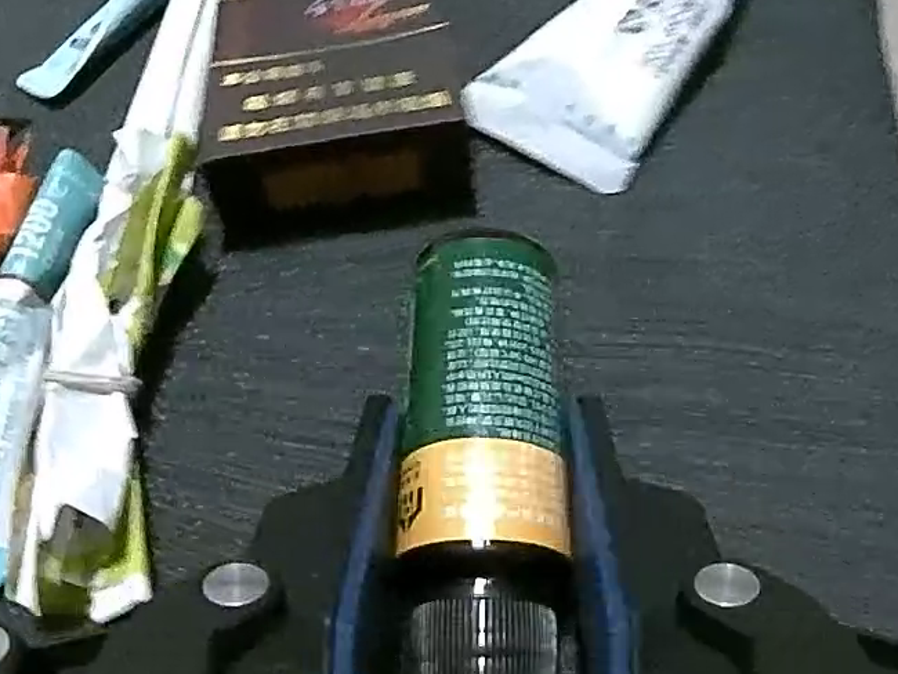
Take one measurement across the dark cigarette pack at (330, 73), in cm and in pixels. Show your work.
True size ≈ 5.1 cm
Edge pixels: (208, 92), (455, 54)
Size in the image = √((455 - 208)² + (92 - 54)²) = 250 px
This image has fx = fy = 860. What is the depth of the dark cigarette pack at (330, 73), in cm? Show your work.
Depth = focal length · true size / size in the image = 860 · 5.1 / 250 = 17.5 cm
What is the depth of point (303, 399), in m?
0.14
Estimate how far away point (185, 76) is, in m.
0.18
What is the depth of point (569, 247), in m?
0.16
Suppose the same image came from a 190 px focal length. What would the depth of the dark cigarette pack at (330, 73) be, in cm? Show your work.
Depth = focal length · true size / size in the image = 190 · 5.1 / 250 = 3.9 cm
